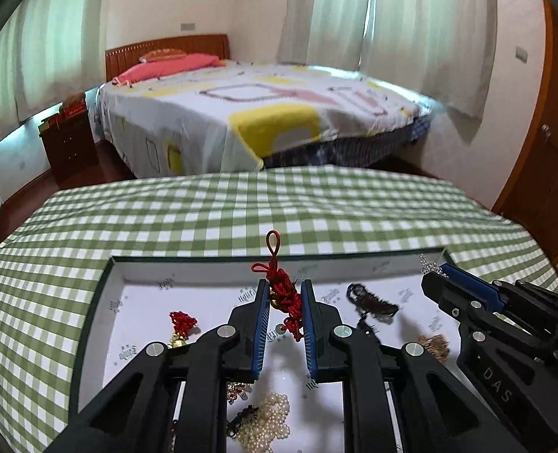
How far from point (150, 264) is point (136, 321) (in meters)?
0.053

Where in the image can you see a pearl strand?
(265,420)

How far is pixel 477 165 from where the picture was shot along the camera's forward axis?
42.52 inches

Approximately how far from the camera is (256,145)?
0.385 meters

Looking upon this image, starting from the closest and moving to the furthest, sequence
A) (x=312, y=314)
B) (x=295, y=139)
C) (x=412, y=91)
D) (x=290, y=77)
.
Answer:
(x=312, y=314), (x=295, y=139), (x=290, y=77), (x=412, y=91)

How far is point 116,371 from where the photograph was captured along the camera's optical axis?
0.124m

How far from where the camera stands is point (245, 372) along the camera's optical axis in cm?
6.2

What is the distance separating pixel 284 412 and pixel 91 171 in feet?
6.671

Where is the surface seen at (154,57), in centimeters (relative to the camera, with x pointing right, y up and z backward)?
(-106.4, 142.6, -135.7)

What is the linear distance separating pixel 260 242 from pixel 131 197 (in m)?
0.212

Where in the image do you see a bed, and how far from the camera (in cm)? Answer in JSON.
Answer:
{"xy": [267, 111], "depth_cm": 39.9}

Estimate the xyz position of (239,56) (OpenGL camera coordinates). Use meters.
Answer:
(-0.445, 1.874, -2.041)

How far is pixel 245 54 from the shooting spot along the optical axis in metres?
1.982

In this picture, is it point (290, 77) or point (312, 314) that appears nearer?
point (312, 314)

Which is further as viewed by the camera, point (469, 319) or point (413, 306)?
point (413, 306)

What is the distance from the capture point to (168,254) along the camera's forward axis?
0.731ft

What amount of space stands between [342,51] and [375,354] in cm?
182.2

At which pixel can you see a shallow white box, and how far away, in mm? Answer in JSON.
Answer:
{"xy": [112, 267], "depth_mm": 168}

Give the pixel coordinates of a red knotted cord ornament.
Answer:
[285,307]

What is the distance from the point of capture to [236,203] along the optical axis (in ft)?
0.984

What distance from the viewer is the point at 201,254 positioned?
227 mm
